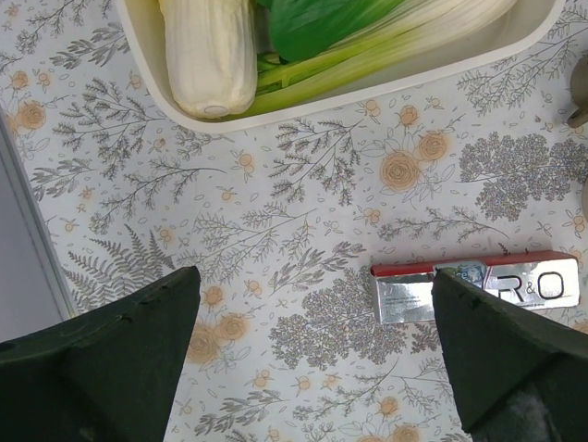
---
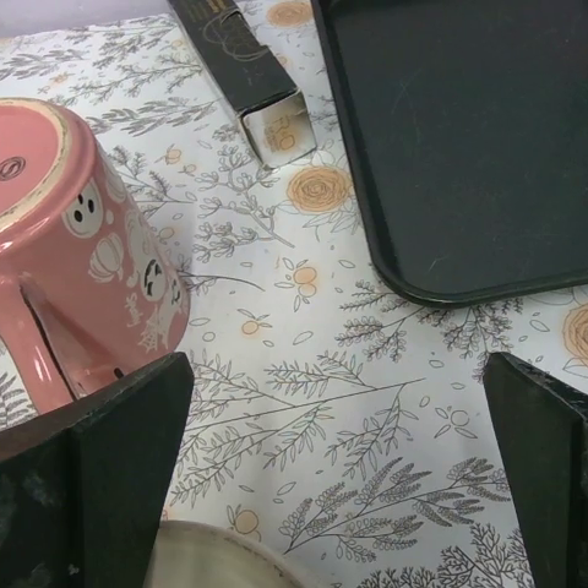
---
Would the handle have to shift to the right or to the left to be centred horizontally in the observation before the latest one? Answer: left
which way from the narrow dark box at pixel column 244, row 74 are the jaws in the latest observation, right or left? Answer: right
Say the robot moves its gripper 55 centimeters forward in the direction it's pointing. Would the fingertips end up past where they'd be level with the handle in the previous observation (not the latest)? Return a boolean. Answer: true
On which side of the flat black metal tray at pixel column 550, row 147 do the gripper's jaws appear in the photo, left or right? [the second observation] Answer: left
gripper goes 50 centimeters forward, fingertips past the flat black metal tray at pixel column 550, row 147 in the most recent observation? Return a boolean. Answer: true
